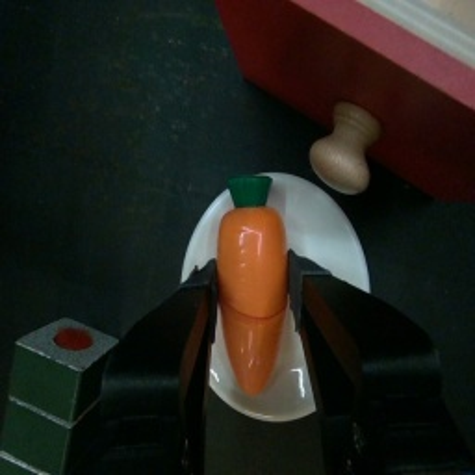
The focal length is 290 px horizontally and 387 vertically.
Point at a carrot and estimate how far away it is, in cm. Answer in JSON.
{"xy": [253, 288], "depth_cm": 12.4}
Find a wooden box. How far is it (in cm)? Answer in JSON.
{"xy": [370, 77], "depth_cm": 7.5}
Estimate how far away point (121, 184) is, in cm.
16.6
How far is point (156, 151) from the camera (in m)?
0.162
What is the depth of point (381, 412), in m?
0.070
